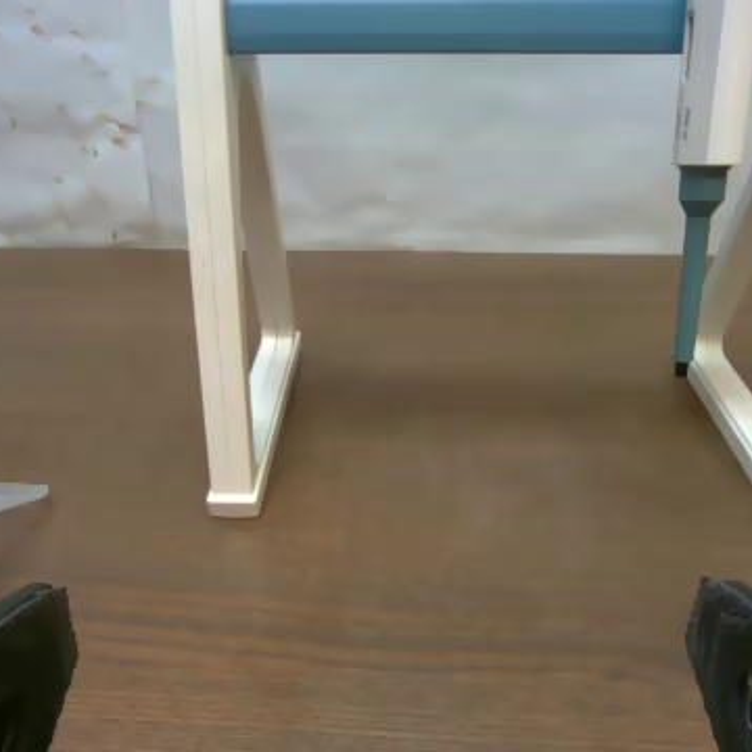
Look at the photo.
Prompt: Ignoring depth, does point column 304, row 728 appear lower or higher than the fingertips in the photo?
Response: Lower.

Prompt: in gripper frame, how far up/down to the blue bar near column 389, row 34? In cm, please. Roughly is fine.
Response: Up 7 centimeters.

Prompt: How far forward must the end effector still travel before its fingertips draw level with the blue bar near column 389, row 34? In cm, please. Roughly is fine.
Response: 23 centimeters.

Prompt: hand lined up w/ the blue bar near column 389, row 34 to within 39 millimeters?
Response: No.

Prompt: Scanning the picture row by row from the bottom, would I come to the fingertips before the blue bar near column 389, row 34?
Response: Yes.

